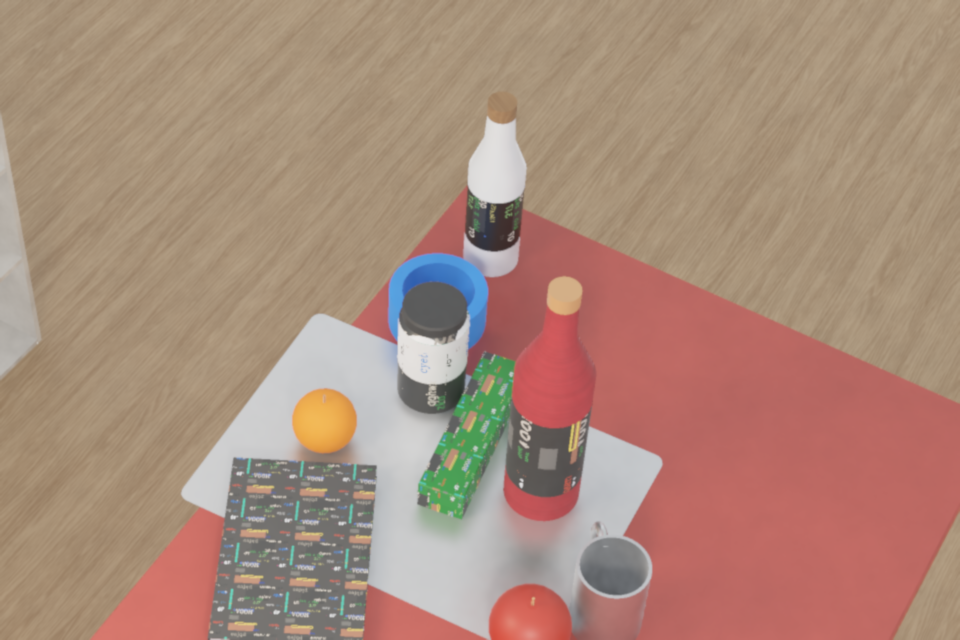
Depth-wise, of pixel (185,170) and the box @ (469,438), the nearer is the box @ (469,438).
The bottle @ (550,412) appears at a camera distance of 1.87 m.
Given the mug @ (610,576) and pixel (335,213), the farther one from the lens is pixel (335,213).
